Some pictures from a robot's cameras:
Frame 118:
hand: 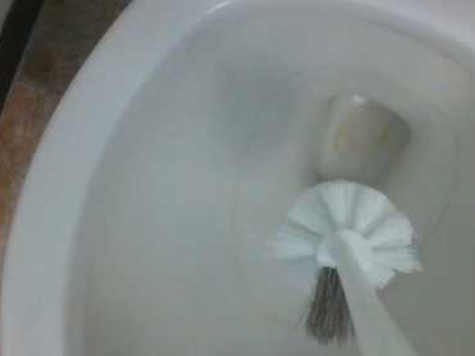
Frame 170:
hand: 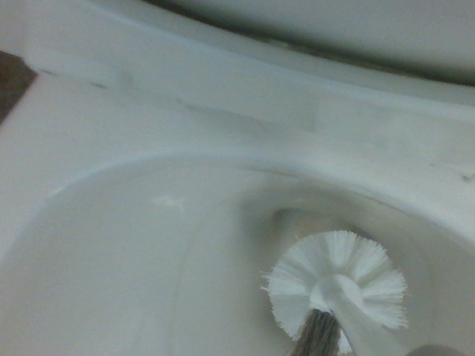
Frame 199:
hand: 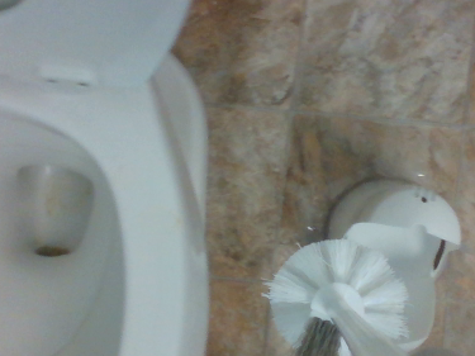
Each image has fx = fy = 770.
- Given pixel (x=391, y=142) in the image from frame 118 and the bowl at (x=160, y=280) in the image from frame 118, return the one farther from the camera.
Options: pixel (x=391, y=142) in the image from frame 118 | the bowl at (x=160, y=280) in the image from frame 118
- pixel (x=391, y=142) in the image from frame 118
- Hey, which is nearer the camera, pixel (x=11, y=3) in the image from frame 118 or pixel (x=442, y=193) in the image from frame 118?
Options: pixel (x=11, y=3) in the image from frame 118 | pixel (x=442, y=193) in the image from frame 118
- pixel (x=442, y=193) in the image from frame 118
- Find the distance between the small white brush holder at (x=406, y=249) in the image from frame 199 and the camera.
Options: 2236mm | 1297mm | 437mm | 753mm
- 753mm
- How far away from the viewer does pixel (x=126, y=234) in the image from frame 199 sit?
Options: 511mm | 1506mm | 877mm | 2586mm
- 511mm
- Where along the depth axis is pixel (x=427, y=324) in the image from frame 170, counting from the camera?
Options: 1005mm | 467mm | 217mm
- 467mm
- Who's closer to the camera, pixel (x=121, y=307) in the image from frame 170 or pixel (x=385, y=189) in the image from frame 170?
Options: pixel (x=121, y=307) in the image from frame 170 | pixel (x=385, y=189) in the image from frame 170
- pixel (x=385, y=189) in the image from frame 170
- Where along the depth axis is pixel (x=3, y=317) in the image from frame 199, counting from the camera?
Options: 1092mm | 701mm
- 701mm
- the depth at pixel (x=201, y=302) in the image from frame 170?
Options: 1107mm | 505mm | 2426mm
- 505mm
